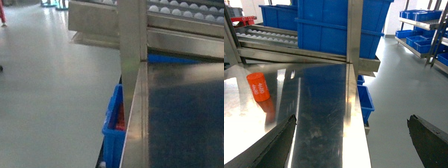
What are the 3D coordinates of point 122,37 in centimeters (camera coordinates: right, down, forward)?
(2.6, -10.9, 72.3)

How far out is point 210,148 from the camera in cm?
40.8

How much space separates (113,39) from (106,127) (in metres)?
0.34

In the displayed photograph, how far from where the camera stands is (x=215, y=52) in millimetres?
725

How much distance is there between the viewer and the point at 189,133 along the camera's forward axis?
0.45 meters

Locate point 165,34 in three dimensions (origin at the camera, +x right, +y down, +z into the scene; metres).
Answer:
(0.128, -0.117, 0.720)

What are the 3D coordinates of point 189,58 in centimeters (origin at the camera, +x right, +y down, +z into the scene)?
(19.5, -6.5, 75.4)

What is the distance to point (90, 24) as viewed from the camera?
771 mm

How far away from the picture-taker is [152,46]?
74.0cm

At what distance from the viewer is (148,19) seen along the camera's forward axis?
2.498 ft

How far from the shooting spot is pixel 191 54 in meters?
0.74

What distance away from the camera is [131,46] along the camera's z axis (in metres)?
0.73

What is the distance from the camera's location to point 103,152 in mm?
1085
